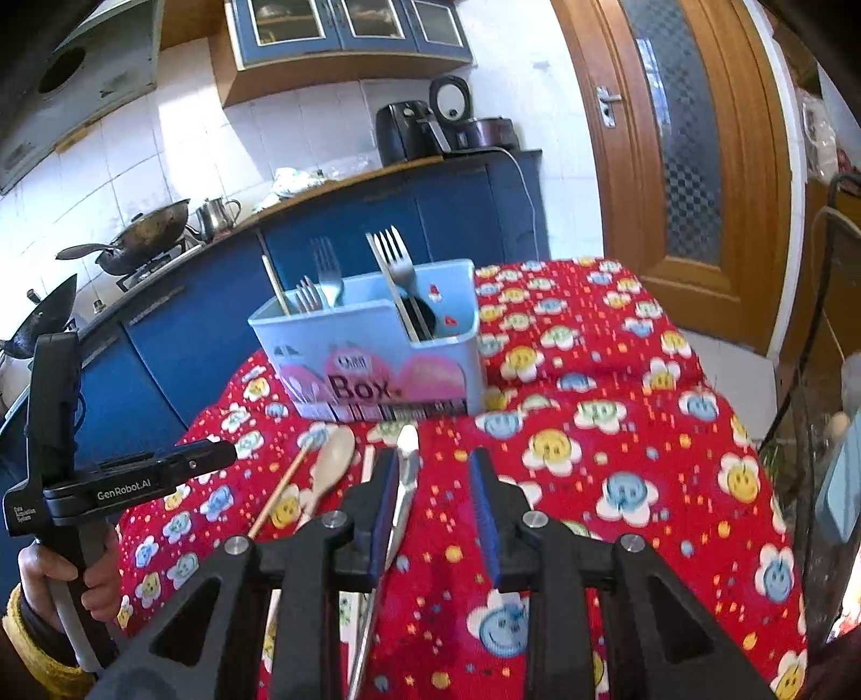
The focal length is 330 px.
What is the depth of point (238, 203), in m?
0.882
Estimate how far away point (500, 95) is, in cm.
111.9
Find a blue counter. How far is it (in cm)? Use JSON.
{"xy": [377, 205], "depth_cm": 82.0}
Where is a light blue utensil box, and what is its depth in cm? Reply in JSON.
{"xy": [377, 350], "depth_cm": 23.8}
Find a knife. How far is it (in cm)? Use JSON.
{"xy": [408, 453], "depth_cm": 23.0}
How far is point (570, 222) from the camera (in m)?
1.327
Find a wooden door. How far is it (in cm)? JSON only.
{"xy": [673, 162], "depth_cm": 80.2}
